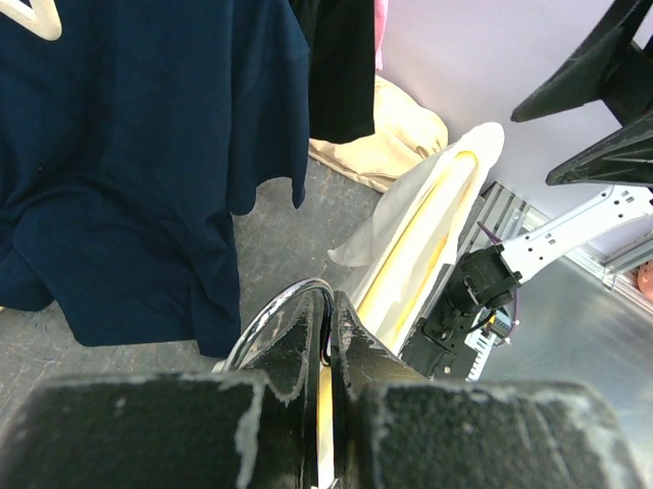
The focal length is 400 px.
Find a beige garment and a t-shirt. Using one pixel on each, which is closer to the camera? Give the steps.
Beige garment: pixel (411, 132), depth ≈ 78.4 cm
T-shirt: pixel (146, 122), depth ≈ 41.8 cm
Compare the depths: 41.8 < 78.4
Answer: t-shirt
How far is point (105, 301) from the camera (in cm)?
53.5
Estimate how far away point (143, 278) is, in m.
0.568
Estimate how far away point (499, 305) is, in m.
0.590
